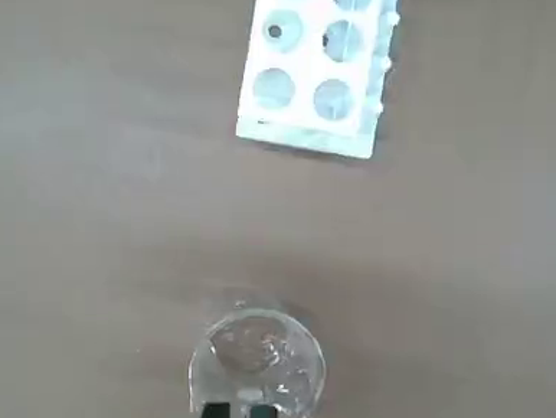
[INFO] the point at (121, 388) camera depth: 16 inches.
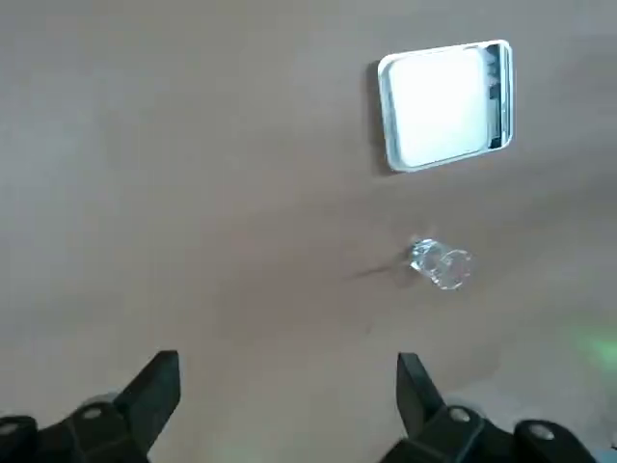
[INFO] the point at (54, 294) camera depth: 17 inches.
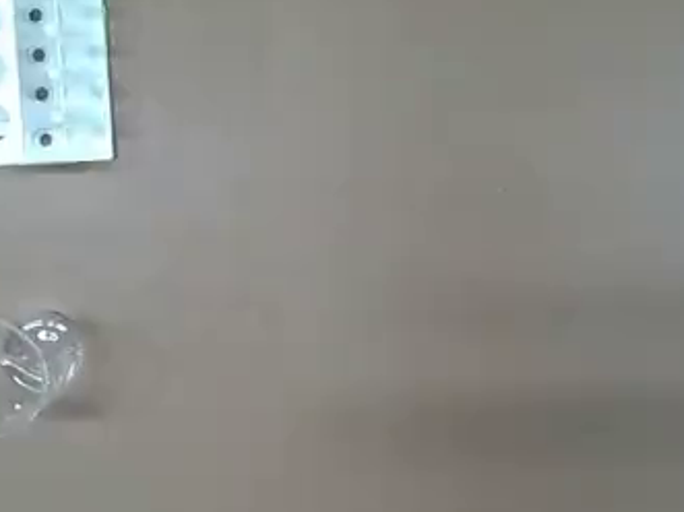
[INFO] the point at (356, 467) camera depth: 24 inches.
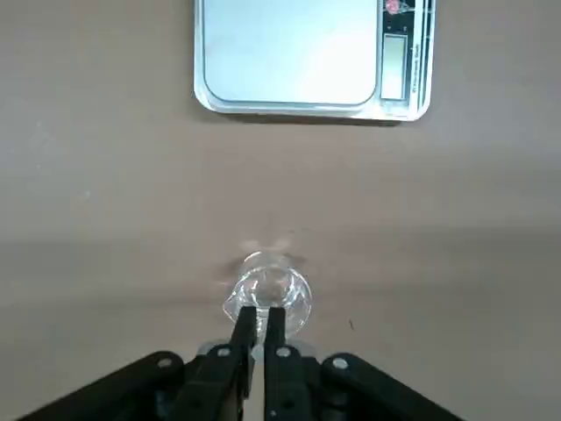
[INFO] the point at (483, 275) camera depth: 13 inches.
